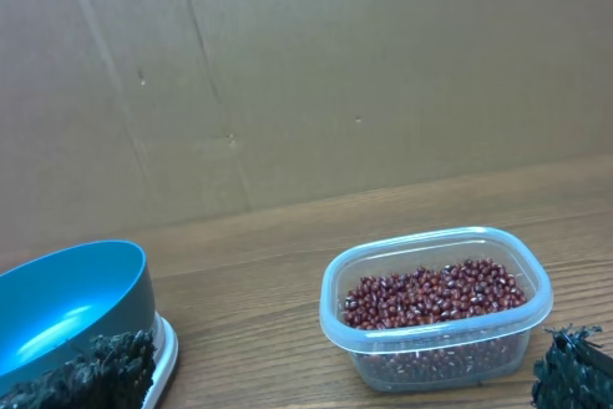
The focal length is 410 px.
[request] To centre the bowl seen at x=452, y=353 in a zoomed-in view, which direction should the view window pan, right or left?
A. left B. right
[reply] B.
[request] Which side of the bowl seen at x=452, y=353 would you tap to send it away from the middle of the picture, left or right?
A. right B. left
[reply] B.
